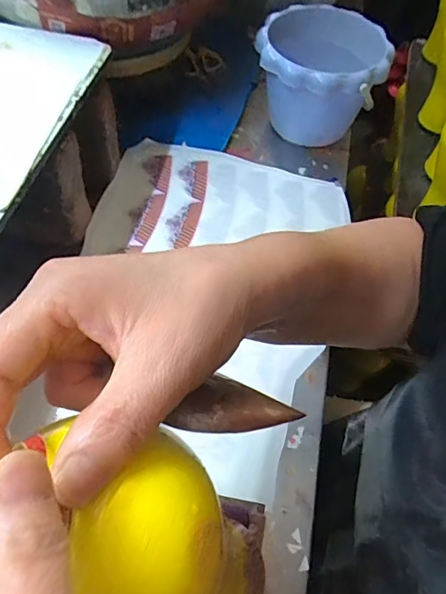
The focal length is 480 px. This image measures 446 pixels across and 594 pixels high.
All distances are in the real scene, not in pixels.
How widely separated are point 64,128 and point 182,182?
18.3 cm

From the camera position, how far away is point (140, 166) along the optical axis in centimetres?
60.2

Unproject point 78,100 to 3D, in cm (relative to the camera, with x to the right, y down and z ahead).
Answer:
(-13.0, -17.6, 44.9)

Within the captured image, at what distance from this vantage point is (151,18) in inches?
20.21

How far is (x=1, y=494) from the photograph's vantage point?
0.407ft

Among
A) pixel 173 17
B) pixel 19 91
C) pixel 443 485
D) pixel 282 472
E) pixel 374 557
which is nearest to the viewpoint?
pixel 443 485

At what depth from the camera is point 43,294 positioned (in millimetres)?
172

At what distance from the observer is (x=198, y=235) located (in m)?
0.55

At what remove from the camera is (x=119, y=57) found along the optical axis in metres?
0.56

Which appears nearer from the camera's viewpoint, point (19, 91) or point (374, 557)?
point (374, 557)

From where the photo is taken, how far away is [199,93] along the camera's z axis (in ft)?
2.50

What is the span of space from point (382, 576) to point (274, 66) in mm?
529

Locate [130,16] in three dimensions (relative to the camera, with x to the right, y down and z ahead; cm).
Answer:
(-9.1, -27.7, 49.9)

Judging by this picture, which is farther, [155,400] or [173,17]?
[173,17]

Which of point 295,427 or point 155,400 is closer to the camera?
point 155,400

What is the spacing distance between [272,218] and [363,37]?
28.3 cm

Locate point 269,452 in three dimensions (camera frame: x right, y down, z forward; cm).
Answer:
(4.0, 13.4, 40.0)

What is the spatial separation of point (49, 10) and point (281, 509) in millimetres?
511

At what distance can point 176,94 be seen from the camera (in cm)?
75.5

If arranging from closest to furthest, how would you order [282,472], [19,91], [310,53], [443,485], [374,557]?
[443,485]
[374,557]
[282,472]
[19,91]
[310,53]

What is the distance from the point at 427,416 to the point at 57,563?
206mm

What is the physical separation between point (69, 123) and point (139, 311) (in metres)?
0.33

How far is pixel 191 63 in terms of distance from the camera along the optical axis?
74.5 centimetres
